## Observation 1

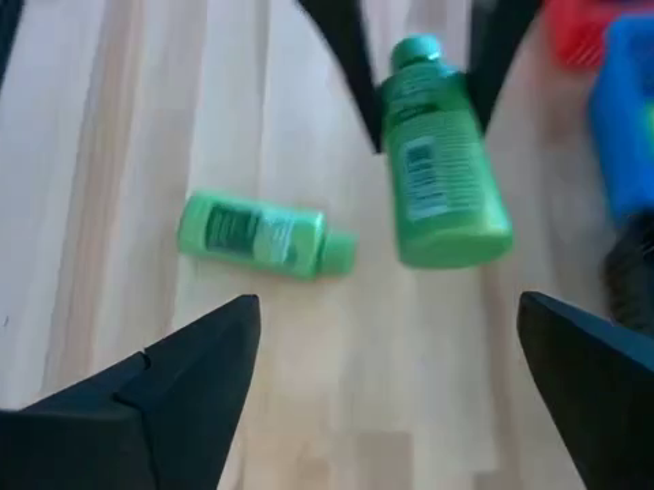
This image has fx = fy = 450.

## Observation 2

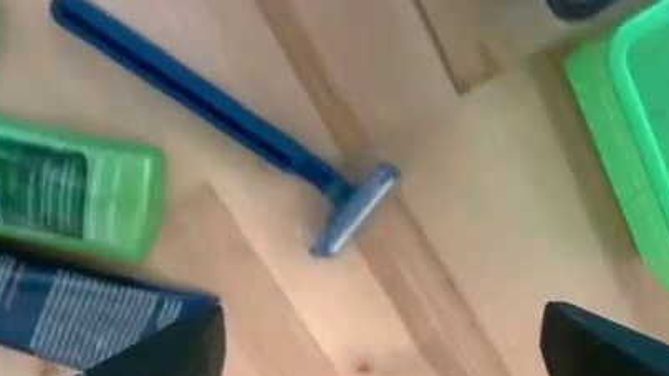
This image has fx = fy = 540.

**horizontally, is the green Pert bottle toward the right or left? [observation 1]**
right

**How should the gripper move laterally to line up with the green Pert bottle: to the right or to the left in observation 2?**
left

